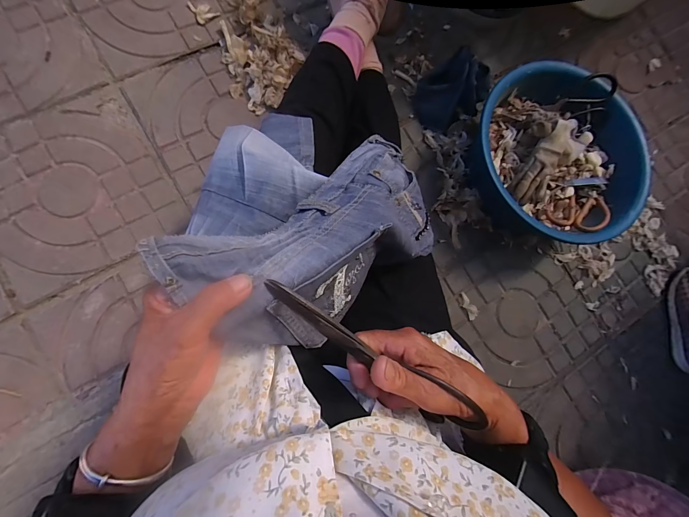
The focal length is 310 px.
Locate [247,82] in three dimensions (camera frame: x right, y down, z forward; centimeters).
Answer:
(-19.0, -34.4, 61.5)

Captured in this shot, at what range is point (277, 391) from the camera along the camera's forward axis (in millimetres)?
264

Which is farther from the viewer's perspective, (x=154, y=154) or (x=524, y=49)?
(x=524, y=49)

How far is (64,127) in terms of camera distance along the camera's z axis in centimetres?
56.0

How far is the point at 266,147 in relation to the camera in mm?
377

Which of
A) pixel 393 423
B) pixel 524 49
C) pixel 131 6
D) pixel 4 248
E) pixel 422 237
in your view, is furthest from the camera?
pixel 524 49

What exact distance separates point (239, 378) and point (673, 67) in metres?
1.161

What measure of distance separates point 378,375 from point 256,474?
0.091m

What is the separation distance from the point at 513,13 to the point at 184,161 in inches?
29.53

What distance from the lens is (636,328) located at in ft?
2.057

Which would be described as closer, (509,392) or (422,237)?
(422,237)

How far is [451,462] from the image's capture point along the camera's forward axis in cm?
20.5

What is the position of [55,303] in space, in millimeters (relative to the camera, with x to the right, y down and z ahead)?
(-484, 75, 526)

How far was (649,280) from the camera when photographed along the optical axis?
2.107 ft

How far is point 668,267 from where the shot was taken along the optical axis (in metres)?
0.647

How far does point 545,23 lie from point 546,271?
57.4 centimetres

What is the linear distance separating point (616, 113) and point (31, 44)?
42.53 inches

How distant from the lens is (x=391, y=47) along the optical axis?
678 mm

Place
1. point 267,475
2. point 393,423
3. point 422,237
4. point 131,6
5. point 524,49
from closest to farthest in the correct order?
1. point 267,475
2. point 393,423
3. point 422,237
4. point 131,6
5. point 524,49

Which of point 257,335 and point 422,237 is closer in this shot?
point 257,335

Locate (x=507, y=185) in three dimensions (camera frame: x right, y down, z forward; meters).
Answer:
(0.295, -0.132, 0.567)

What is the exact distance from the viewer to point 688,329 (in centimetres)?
59.1

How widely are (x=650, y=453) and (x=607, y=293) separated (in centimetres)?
29.8
